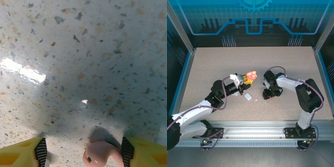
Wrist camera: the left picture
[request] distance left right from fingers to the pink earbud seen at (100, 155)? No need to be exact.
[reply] 1 cm right.
